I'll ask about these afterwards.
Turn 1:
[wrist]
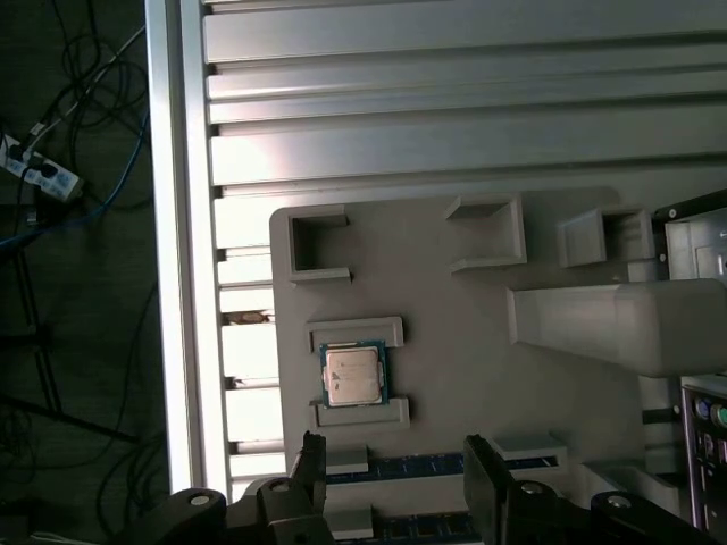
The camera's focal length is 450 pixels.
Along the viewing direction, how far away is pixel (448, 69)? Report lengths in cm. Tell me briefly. Somewhere near 28.4 centimeters.
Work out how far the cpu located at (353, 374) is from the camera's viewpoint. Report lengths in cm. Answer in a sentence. I'd say 25.6 centimeters.
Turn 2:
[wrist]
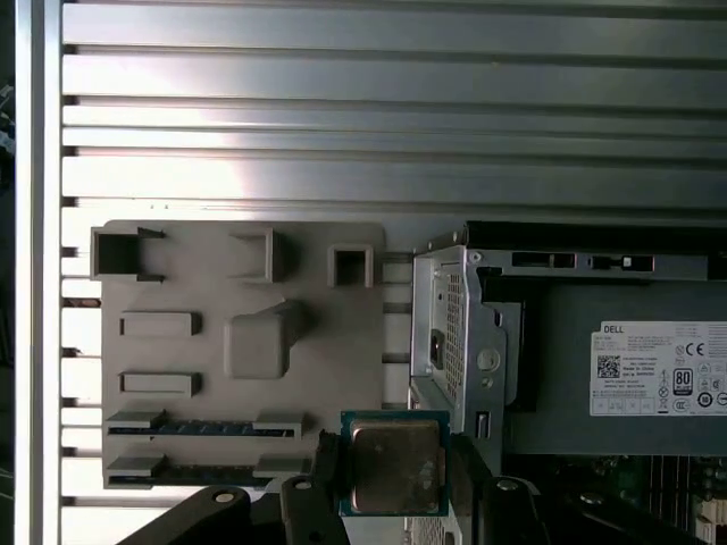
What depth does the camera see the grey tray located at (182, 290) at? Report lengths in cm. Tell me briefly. 34.5 centimeters from the camera.
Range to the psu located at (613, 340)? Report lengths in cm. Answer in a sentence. It's roughly 19.7 centimeters from the lens.
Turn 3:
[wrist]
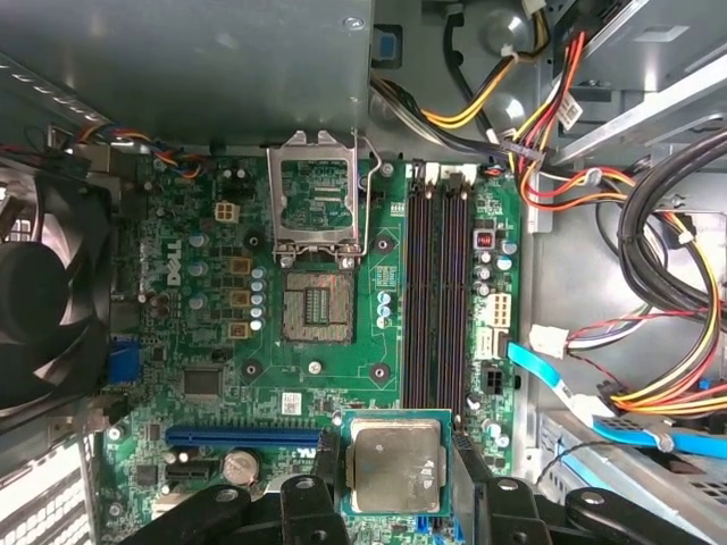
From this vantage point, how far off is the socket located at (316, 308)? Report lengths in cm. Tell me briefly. Approximately 25.9 centimeters.
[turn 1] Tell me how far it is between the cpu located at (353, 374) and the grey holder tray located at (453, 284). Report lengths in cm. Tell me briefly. About 8.0 centimeters apart.
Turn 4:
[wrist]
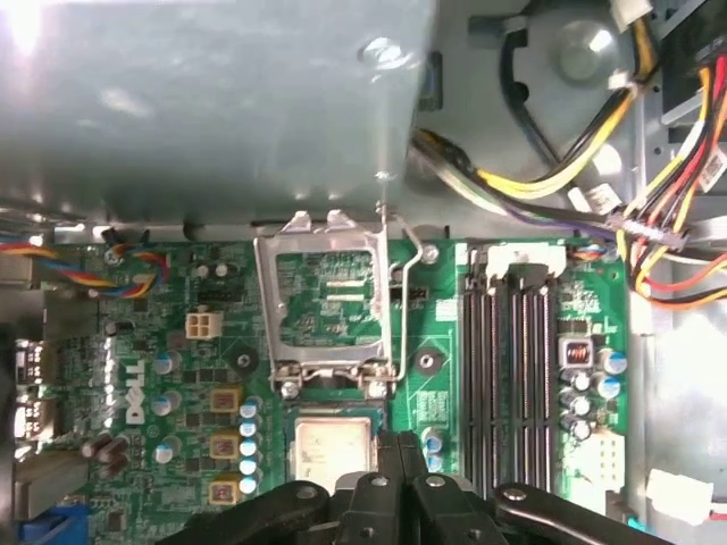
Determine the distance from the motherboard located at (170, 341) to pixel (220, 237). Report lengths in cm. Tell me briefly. Straight line: 4.8 centimeters.
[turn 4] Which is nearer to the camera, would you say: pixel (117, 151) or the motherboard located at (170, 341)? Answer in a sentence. Pixel (117, 151) is closer.
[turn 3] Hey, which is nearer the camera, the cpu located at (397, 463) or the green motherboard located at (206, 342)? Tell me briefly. The cpu, by the look of it.
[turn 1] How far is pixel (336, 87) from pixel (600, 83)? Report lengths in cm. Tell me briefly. Looks like 16.8 centimeters.
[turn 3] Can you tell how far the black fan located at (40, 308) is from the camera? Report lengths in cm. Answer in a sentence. The black fan located at (40, 308) sits about 16.6 centimeters away.
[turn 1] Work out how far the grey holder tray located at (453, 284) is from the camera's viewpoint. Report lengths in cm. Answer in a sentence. It's about 27.1 centimeters away.
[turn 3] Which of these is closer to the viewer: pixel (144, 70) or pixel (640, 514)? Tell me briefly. Pixel (640, 514), by the look of it.
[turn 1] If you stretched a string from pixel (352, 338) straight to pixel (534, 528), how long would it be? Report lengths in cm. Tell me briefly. About 17.5 centimeters.
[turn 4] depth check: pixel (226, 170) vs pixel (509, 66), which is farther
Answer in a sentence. That's pixel (509, 66).
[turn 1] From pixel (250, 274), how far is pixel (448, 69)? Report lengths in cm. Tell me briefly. Looks like 18.0 centimeters.
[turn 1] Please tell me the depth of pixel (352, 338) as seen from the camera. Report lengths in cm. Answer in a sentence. It's roughly 26.1 centimeters from the lens.
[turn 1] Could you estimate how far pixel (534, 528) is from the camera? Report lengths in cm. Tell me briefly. About 9.3 centimeters from the camera.
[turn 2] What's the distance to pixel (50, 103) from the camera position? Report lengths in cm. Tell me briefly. Looks like 34.8 centimeters.
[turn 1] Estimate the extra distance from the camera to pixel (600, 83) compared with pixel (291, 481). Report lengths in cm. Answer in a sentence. It's 17.2 centimeters farther away.
